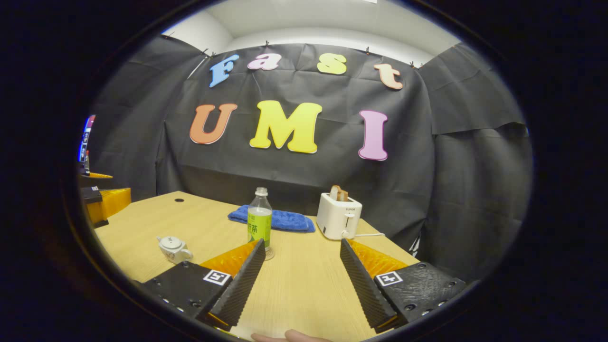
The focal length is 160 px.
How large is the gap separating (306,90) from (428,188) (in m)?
0.968

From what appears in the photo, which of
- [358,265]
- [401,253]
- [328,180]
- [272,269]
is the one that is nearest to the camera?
[358,265]

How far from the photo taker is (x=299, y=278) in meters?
0.289

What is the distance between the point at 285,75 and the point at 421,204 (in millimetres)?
1223

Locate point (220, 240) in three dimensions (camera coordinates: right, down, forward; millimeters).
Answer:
(-268, 232, 385)

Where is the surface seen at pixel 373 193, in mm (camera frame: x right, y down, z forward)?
(351, 106, 729)

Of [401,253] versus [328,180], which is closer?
[401,253]

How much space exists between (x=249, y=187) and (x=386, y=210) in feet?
2.462

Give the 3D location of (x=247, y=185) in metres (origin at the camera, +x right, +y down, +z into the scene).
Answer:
(-0.308, 0.066, 0.767)

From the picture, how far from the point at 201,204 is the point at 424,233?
127.2 cm

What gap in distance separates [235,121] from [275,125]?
260 millimetres

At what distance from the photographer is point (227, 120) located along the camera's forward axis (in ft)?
2.592

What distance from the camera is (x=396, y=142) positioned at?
2.299 feet

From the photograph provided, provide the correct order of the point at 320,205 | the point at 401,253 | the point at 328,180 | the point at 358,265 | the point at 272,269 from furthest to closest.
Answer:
the point at 328,180
the point at 320,205
the point at 401,253
the point at 272,269
the point at 358,265

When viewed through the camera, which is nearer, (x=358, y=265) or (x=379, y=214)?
(x=358, y=265)

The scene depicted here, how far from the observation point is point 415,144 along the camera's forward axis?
27.08 inches

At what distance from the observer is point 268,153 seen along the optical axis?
768 millimetres

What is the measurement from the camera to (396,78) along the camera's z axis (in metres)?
0.705

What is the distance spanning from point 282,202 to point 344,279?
21.37 inches

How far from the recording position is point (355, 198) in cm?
74.0

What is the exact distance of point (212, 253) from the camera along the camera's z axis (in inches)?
11.91

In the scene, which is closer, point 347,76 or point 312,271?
point 312,271

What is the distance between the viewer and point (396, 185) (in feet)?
2.321
